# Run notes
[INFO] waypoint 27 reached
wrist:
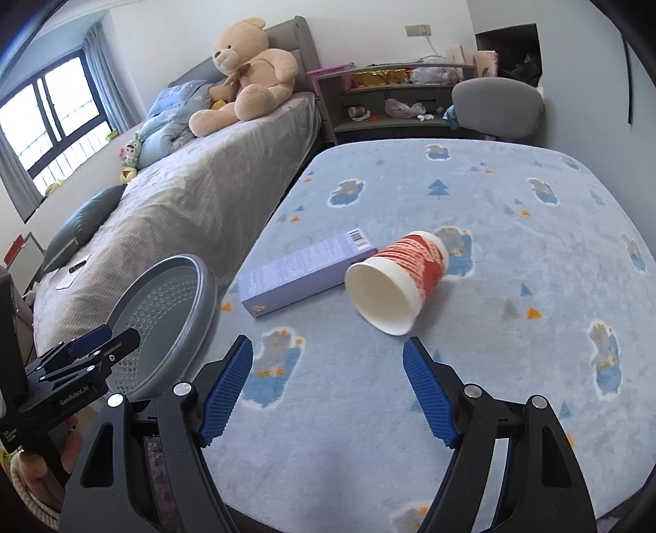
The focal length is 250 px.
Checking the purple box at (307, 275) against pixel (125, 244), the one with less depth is the purple box at (307, 275).
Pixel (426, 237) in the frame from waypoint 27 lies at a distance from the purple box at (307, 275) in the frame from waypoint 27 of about 120 mm.
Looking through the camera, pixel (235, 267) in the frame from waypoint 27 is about 870 mm away.
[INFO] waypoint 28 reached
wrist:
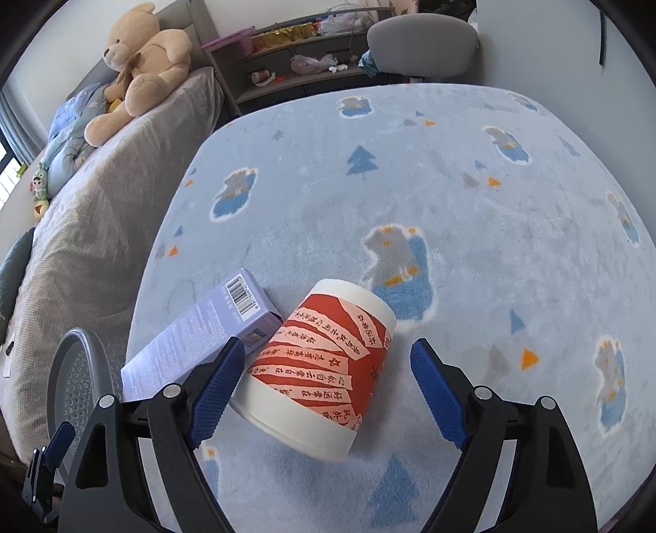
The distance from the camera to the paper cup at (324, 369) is 98 mm.
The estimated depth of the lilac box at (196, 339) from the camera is 149 mm.
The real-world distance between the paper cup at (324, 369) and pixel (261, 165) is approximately 266 mm.
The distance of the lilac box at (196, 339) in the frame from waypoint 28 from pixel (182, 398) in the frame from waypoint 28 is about 91 mm.
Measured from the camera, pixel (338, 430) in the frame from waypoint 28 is 86 mm away.
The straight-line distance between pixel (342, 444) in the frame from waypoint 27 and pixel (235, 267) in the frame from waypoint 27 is 804 mm.
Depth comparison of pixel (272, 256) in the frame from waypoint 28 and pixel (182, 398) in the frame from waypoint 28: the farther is pixel (272, 256) in the frame from waypoint 28.
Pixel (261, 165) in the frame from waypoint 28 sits 283 mm from the camera.
